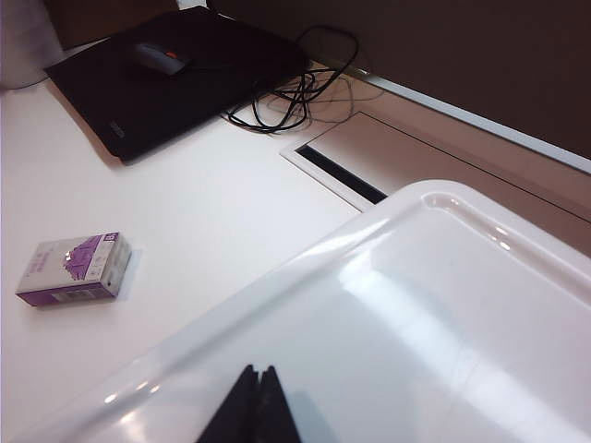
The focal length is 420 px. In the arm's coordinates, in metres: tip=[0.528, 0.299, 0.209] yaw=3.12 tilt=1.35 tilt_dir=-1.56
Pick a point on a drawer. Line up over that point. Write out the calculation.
Drawer: pixel (444, 315)
Spot straight below the gripper: below the image
Gap right in the image: about 0.075 m
Gap up in the image: about 0.099 m
Image right, in the arm's axes = (cos(yaw), sin(yaw)) = (cos(3.12), sin(3.12)) = (-1.000, 0.022)
Image up, in the arm's axes = (-sin(yaw), cos(yaw)) = (-0.022, -1.000)
Move = gap right * image right + gap up * image up = 0.075 * (-1.000, 0.022) + 0.099 * (-0.022, -1.000) = (-0.077, -0.097) m
Goal = tip + move = (0.528, 0.299) + (-0.077, -0.097) = (0.451, 0.202) m
Distance to move = sqrt((-0.077)^2 + (-0.097)^2) = 0.124 m
Lined up before the move (within 0.02 m)? 0.124 >= 0.02, so no
